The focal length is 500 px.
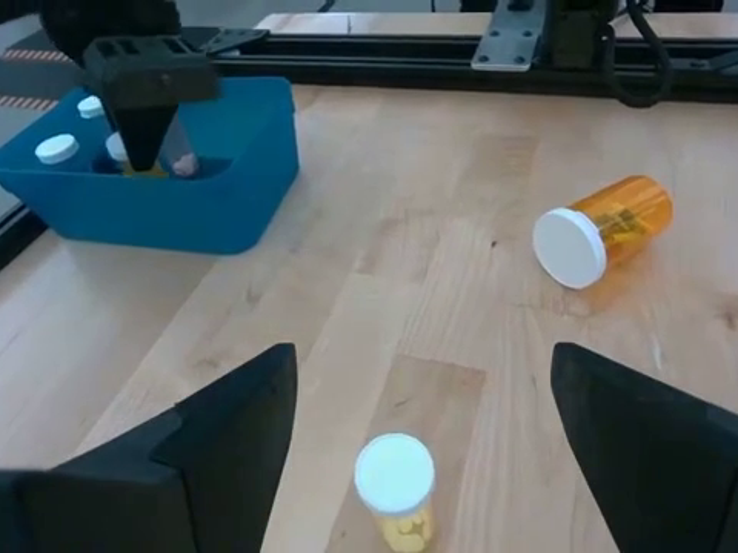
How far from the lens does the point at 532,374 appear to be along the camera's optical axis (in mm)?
244

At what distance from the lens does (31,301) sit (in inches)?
13.13

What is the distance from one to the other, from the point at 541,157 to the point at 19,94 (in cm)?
319.6

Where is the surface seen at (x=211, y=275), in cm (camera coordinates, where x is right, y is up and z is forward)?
(-10.2, 0.0, 32.5)

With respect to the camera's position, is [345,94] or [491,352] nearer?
[491,352]

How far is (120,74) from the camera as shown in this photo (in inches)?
8.92

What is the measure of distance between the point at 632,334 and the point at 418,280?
0.389 feet

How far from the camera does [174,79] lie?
0.24m

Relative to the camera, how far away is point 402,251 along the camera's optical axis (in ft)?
1.04

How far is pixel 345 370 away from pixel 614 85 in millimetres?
319

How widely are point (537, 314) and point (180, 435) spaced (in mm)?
232

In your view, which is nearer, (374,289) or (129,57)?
(129,57)

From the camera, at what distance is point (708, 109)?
14.67 inches

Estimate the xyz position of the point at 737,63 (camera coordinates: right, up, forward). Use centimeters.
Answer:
(27.8, 16.0, 36.5)

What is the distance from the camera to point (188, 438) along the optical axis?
6.6cm

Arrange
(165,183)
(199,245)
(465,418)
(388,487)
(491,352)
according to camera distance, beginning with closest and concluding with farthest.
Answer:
1. (388,487)
2. (465,418)
3. (491,352)
4. (165,183)
5. (199,245)

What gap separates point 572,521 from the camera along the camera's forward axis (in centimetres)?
19.6
